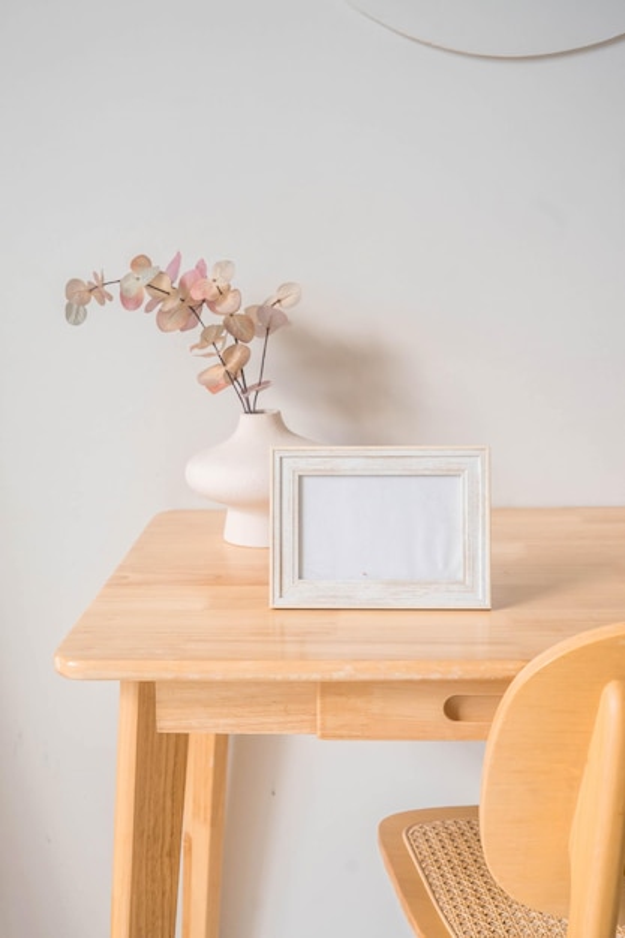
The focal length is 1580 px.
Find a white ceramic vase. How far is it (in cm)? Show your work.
Position in the image: (243, 475)
Edges: (228, 541), (260, 411)
Apparent size = sqrt((260 - 228)^2 + (541 - 411)^2) = 134 px
Physical size: about 14.3 cm
Distance from the camera = focal length * physical size / apparent size = 1580 * 14.3 / 134 = 168.6 cm
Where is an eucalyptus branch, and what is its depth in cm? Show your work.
Position in the image: (188, 315)
Edges: (74, 279), (266, 342)
Apparent size = sqrt((266 - 74)^2 + (342 - 279)^2) = 202 px
Physical size: about 21.4 cm
Distance from the camera = focal length * physical size / apparent size = 1580 * 21.4 / 202 = 167.4 cm
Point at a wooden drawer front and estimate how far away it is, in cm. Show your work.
Position in the image: (408, 709)
Edges: (318, 712), (496, 704)
Apparent size = sqrt((496 - 318)^2 + (712 - 704)^2) = 178 px
Physical size: about 15.8 cm
Distance from the camera = focal length * physical size / apparent size = 1580 * 15.8 / 178 = 140.2 cm
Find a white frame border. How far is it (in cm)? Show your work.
Position in the image: (379, 465)
Edges: (272, 529), (489, 525)
Apparent size = sqrt((489 - 272)^2 + (529 - 525)^2) = 217 px
Physical size: about 20.5 cm
Distance from the camera = focal length * physical size / apparent size = 1580 * 20.5 / 217 = 149.3 cm
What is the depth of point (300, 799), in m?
1.981
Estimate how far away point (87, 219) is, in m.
1.855
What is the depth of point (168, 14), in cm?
182.9
